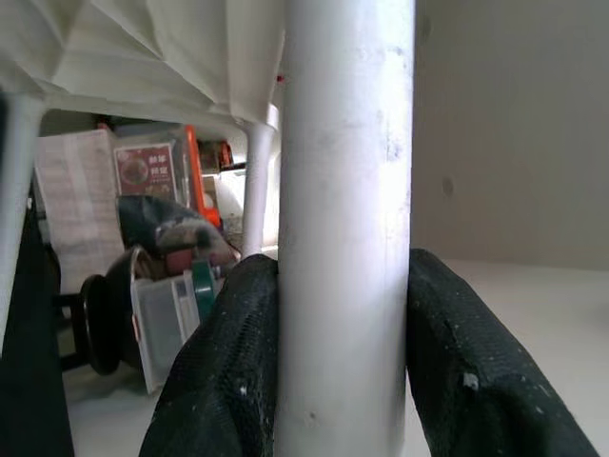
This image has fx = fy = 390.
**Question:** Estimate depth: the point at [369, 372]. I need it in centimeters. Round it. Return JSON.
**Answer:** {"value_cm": 8}

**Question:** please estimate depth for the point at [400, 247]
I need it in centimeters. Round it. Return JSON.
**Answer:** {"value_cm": 8}

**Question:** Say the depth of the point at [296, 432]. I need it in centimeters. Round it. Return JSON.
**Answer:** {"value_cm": 8}

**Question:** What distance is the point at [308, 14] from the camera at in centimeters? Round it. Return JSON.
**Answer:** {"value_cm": 8}

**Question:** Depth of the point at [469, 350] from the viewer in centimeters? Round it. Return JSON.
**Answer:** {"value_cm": 6}

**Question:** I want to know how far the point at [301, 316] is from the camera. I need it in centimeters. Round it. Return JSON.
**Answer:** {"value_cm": 8}

